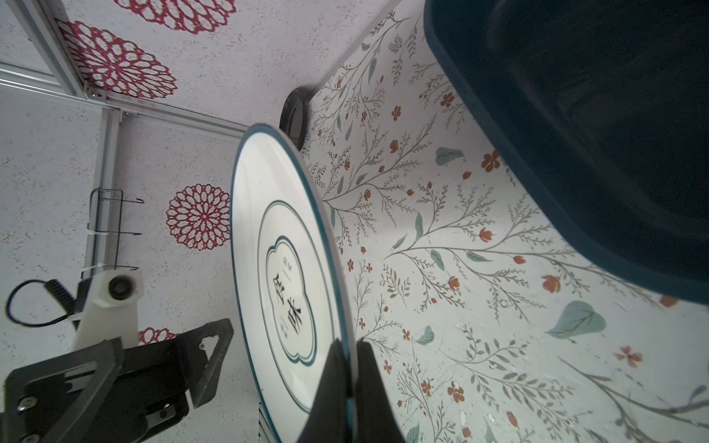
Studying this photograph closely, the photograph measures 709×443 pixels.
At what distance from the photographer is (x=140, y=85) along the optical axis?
551mm

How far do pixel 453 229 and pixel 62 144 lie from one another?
2.613 ft

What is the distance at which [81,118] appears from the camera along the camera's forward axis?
0.554 m

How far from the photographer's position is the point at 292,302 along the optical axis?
0.150 m

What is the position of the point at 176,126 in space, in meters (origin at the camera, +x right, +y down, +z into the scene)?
(-0.467, -0.223, 0.659)

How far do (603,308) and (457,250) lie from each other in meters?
0.104

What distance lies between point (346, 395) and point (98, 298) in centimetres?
26.6

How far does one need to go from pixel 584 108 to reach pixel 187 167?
0.784 m

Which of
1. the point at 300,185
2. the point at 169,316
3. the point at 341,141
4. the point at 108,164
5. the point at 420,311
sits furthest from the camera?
the point at 169,316

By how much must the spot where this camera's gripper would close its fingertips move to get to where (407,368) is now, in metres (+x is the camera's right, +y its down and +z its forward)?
(0.064, 0.112, 0.186)

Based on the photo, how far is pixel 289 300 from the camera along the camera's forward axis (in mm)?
154

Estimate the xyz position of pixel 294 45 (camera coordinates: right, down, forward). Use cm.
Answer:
(-10.5, -29.3, 45.5)

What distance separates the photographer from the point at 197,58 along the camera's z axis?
1.578ft

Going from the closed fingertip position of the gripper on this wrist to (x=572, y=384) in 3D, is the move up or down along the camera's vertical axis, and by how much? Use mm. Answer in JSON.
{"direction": "down", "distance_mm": 56}

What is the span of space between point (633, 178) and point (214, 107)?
754 millimetres

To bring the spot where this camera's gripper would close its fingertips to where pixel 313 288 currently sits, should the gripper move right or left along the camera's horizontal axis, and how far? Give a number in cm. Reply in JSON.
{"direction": "left", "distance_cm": 1.8}

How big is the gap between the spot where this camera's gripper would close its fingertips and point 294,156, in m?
0.075

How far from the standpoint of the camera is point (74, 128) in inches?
21.53

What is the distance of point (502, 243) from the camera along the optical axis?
8.14 inches

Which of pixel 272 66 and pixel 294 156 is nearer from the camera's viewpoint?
pixel 294 156

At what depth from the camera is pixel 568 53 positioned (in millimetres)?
173

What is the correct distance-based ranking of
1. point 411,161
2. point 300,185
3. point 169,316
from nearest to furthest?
point 300,185 < point 411,161 < point 169,316

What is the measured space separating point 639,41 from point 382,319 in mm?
308

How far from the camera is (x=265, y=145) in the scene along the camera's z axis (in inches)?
5.09

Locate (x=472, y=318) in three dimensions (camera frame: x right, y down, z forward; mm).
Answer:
(109, 87, 223)

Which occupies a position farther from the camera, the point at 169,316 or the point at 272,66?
the point at 169,316

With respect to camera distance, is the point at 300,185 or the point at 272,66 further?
the point at 272,66
